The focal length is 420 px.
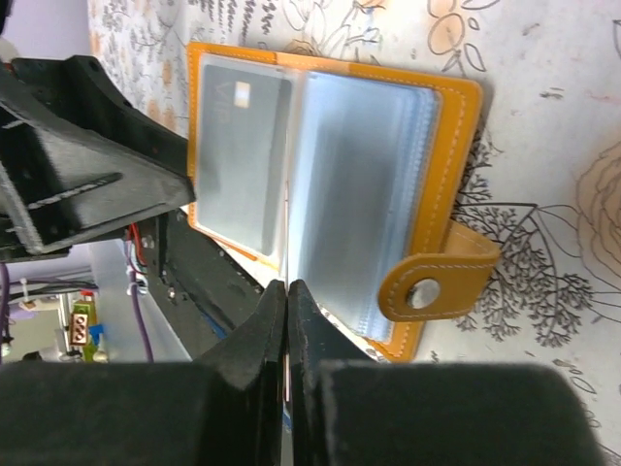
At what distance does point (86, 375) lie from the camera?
3.2cm

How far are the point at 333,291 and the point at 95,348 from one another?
757mm

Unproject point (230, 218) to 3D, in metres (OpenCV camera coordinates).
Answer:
(-0.042, -0.007, 0.217)

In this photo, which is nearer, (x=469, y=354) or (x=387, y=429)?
(x=387, y=429)

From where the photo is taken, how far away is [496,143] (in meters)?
0.125

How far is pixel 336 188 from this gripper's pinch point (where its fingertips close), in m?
0.043

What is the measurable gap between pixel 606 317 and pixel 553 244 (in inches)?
0.86

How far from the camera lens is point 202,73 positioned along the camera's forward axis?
8.04 inches

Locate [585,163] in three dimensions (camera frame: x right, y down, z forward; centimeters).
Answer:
(6.8, -1.7, 10.7)

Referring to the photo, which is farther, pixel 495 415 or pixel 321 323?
pixel 321 323

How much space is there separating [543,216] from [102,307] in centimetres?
73.6

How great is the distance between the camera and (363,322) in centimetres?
16.5

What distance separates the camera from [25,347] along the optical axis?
1.224 metres

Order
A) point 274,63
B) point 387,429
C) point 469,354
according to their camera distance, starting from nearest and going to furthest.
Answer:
point 387,429
point 469,354
point 274,63

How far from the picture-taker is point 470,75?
128 millimetres

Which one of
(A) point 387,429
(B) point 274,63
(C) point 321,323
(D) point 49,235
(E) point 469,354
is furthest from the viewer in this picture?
(D) point 49,235

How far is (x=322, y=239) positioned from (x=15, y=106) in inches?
6.07

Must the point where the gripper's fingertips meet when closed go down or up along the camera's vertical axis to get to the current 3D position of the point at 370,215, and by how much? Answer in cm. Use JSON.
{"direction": "up", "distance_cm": 2.6}

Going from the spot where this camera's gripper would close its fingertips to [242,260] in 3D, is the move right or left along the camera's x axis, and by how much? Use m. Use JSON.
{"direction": "left", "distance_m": 0.035}

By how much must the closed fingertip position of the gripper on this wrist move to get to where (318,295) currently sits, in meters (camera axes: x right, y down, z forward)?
(0.011, 0.007, 0.033)

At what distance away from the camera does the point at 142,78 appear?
373 millimetres

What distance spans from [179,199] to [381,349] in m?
0.120

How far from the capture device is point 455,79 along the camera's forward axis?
0.406 ft

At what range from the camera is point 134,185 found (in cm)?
20.5

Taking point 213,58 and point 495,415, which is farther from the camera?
point 213,58

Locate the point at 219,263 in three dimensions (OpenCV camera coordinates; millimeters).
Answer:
(-63, 21, 288)
